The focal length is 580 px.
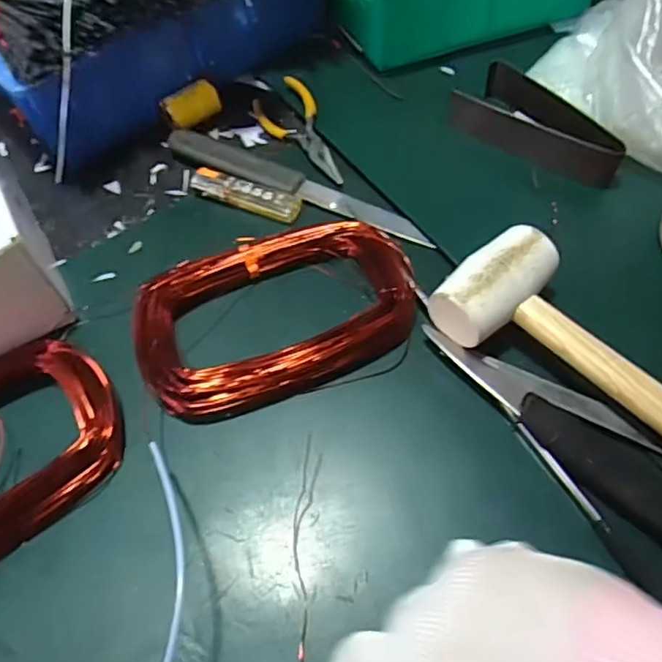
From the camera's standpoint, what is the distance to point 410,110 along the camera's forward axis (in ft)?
1.627

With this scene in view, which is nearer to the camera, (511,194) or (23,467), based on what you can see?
(23,467)

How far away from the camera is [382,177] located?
0.525m

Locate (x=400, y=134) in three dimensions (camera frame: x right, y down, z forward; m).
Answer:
(0.060, -0.170, 0.505)

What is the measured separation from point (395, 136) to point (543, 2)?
0.194 m

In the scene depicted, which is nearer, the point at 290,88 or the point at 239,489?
the point at 239,489

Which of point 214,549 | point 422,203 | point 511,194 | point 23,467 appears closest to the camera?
point 214,549

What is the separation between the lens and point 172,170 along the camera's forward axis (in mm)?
476

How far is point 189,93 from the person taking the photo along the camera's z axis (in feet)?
1.591

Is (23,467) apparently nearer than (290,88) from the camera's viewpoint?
Yes

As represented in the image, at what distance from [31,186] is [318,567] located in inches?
14.85

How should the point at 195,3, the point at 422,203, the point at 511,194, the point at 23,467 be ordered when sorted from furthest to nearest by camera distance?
the point at 422,203
the point at 511,194
the point at 195,3
the point at 23,467

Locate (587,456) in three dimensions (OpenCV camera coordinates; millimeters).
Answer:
(139, 68, 316)

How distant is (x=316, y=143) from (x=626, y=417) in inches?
11.79

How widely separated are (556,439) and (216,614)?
20.3cm

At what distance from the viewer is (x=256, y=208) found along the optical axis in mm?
437

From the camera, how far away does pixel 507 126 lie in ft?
1.493

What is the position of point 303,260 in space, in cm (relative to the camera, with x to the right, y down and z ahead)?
(-1.9, -5.0, 40.7)

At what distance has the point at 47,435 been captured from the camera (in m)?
0.362

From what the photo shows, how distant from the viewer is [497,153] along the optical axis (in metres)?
0.467

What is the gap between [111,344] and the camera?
0.394 m

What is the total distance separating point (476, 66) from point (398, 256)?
0.248m
